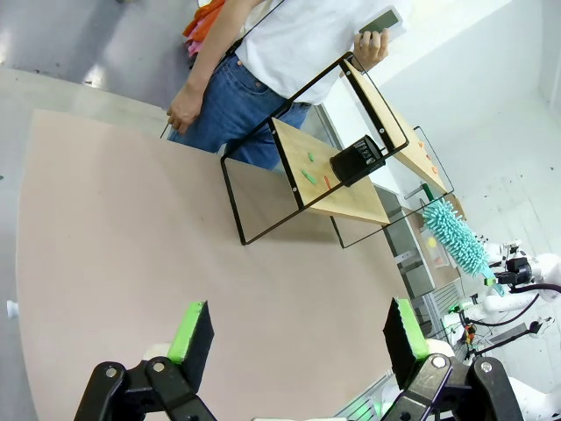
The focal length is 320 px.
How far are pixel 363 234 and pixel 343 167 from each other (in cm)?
44.2

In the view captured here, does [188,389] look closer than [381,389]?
Yes

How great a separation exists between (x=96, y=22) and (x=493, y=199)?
4.189m

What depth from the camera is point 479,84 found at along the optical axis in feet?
7.873

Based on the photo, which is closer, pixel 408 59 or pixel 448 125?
pixel 408 59

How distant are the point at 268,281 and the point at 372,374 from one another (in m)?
0.395

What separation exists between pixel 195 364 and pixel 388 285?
40.53 inches

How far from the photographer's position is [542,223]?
8.406 feet

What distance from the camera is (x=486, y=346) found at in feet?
6.609

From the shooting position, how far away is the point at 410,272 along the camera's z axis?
2.069m

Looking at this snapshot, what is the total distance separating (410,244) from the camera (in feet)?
7.127

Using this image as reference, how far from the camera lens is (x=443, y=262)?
86.88 inches

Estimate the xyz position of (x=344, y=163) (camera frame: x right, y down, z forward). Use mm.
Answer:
(142, -114, 684)

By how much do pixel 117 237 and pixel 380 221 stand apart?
0.599 meters

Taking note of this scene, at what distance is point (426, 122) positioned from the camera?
2.773 m

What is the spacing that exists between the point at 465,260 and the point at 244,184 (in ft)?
2.227

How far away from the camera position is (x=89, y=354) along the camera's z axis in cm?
31.6

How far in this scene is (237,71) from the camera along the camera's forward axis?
27.81 inches

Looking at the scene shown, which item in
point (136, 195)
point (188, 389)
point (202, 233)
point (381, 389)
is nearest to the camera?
point (188, 389)

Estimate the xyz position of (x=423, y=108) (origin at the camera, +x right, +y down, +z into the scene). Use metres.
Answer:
(1.296, -0.965, 2.563)

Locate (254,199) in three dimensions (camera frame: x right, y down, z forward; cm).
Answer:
(-5.8, -3.5, 71.1)

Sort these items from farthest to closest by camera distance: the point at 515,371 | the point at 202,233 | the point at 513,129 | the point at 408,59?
the point at 513,129 → the point at 515,371 → the point at 408,59 → the point at 202,233

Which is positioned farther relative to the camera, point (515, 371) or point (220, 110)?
point (515, 371)
